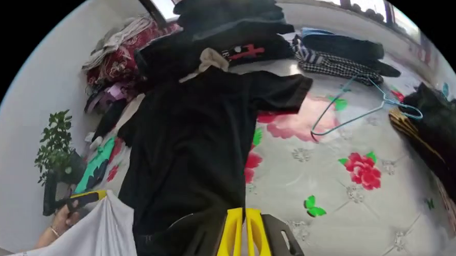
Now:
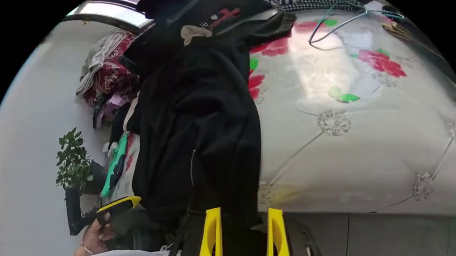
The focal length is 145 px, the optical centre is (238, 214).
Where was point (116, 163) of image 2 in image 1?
[98, 165]
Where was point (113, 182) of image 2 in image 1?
[90, 185]
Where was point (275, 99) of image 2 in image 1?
[262, 193]
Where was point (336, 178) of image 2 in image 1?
out of view
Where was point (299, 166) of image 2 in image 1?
out of view
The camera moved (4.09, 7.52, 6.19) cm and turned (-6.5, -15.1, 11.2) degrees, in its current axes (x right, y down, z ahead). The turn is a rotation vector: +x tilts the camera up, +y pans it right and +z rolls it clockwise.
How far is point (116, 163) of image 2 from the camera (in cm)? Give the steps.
Same point in image 1: (98, 165)
Lens distortion: too large to triangulate
Depth ≈ 50.7 cm
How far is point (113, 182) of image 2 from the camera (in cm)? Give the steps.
Same point in image 1: (90, 185)
Lens distortion: too large to triangulate
Depth ≈ 50.0 cm
